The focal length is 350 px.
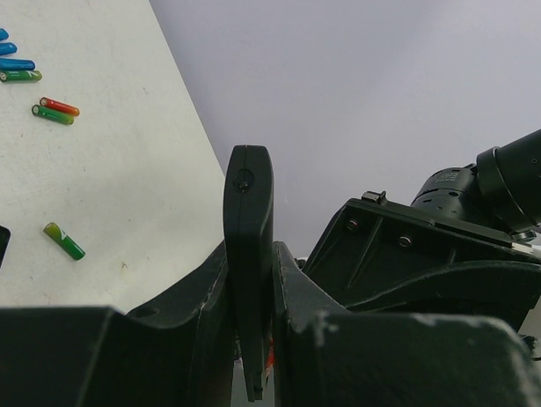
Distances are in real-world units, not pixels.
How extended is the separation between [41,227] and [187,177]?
0.321m

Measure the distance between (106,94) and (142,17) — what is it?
0.277m

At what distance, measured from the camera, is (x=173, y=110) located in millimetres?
649

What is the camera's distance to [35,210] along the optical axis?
30.8cm

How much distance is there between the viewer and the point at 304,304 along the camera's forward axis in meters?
0.080

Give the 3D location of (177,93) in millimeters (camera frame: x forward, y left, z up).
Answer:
(688, 186, 218)

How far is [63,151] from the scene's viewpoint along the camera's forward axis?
0.362 m

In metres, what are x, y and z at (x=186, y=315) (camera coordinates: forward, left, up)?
(0.070, 0.017, -0.023)

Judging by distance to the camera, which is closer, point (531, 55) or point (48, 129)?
point (48, 129)

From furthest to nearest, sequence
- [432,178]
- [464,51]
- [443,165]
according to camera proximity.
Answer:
[443,165]
[464,51]
[432,178]

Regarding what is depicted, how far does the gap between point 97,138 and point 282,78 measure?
0.439 m

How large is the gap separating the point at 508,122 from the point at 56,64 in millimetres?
787

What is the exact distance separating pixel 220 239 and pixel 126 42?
37.4 centimetres

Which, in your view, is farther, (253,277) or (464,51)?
(464,51)

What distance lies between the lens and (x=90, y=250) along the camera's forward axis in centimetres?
35.3

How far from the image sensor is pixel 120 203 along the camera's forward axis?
1.388ft

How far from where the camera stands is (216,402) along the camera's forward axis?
8.4 centimetres

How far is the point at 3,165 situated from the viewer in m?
0.294

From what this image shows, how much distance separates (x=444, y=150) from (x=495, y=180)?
56.2 centimetres

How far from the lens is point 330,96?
733 mm

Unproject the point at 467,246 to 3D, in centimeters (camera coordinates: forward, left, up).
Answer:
(16.9, -9.6, -2.1)

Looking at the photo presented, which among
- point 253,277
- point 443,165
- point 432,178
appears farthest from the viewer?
point 443,165

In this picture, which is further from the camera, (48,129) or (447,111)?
(447,111)
